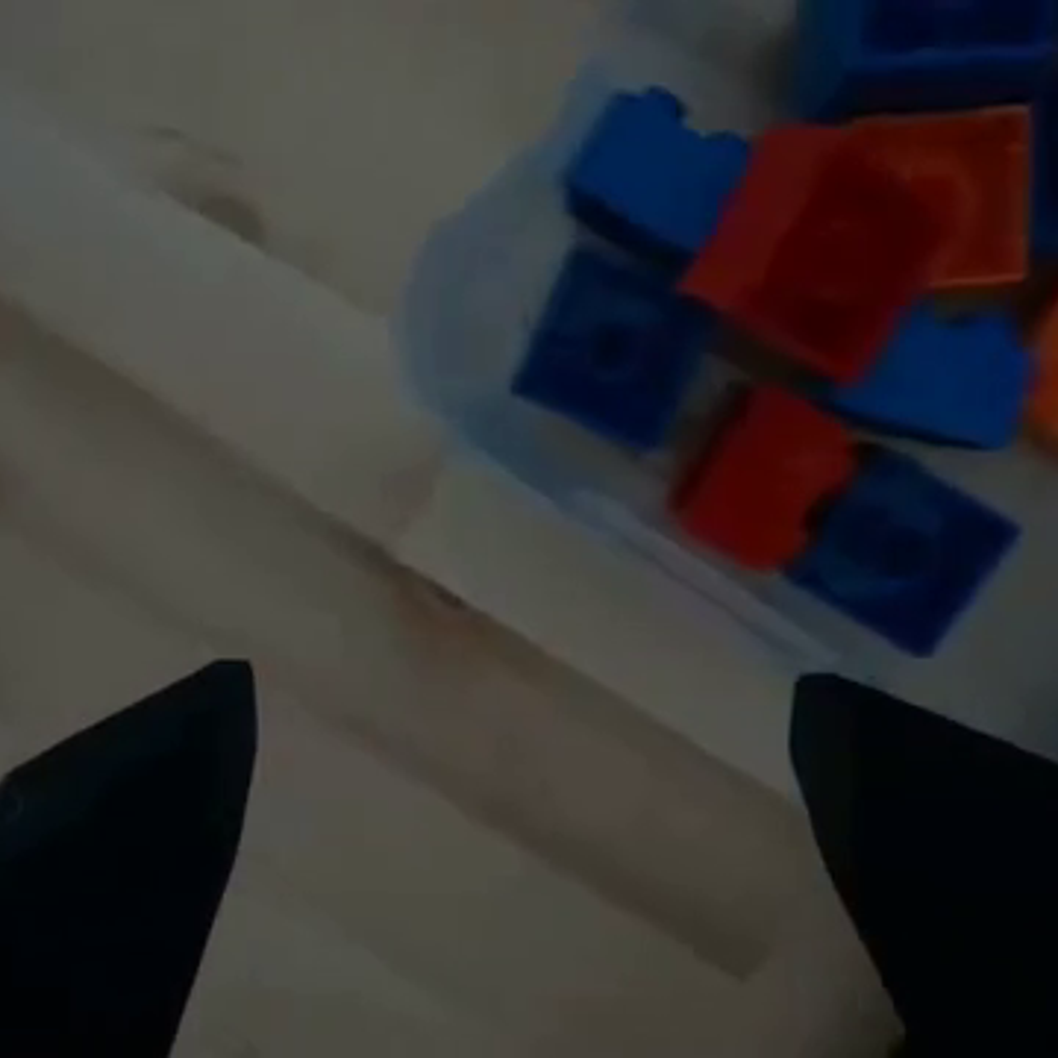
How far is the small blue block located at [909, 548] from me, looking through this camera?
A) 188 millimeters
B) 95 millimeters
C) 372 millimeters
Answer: A
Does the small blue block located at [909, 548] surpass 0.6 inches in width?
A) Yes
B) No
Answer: A
